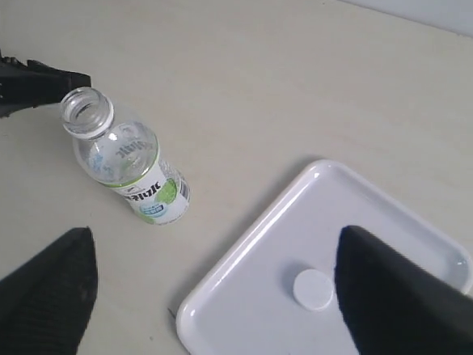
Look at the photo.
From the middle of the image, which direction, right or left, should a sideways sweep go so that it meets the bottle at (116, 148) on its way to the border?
left
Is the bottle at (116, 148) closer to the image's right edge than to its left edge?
no
